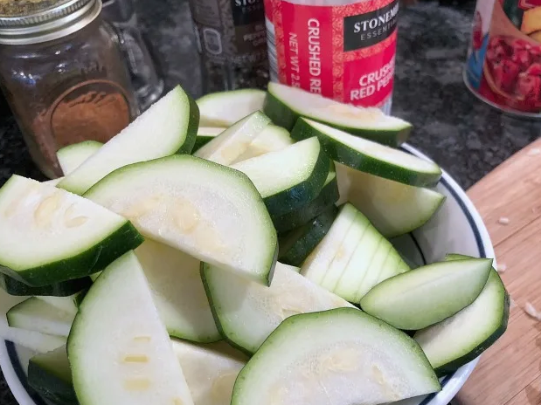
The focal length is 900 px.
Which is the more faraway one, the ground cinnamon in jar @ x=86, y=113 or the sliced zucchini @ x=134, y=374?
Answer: The ground cinnamon in jar.
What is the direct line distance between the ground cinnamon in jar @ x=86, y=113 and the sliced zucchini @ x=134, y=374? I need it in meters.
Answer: Approx. 0.221 m.
